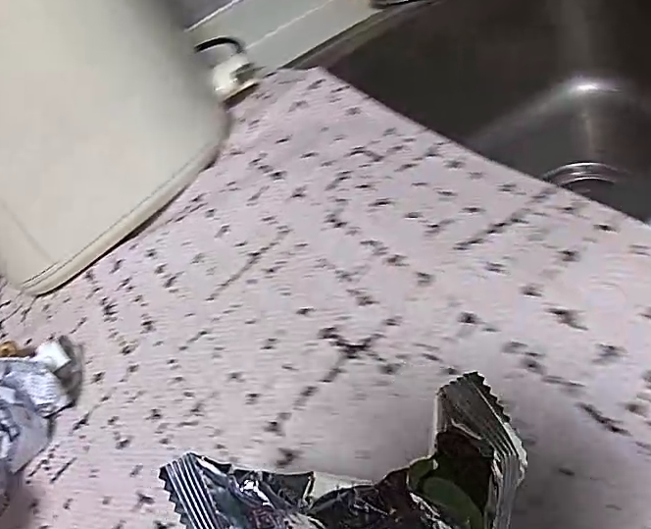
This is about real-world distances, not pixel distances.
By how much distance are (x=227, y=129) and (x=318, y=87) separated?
7.5cm

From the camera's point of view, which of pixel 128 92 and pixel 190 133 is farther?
pixel 190 133

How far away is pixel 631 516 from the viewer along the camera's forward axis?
152mm

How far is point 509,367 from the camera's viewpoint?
205mm

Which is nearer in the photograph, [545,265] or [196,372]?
[545,265]

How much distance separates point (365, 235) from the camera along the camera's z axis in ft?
0.952

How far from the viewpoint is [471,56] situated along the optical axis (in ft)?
1.728

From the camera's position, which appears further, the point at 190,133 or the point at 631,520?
the point at 190,133

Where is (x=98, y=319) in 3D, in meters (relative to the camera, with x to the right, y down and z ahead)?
(-0.145, 0.027, 0.365)

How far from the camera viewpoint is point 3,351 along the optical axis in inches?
13.30

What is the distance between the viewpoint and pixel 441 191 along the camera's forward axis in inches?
11.59

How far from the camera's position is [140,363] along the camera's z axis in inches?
12.24

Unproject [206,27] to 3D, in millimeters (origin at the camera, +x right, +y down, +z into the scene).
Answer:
(-131, -244, 580)

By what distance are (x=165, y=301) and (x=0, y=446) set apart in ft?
0.401

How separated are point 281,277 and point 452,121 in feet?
1.016

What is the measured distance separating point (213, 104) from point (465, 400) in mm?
348

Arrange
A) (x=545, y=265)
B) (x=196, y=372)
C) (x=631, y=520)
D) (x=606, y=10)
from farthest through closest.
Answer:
1. (x=606, y=10)
2. (x=196, y=372)
3. (x=545, y=265)
4. (x=631, y=520)

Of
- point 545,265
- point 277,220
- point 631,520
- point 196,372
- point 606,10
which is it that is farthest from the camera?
point 606,10

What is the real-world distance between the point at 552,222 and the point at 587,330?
61 millimetres

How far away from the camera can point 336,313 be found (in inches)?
10.52

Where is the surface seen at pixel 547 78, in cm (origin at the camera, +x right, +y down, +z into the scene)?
(20.4, -19.3, 55.1)

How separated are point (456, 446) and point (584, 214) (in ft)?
0.512

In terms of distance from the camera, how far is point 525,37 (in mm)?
530
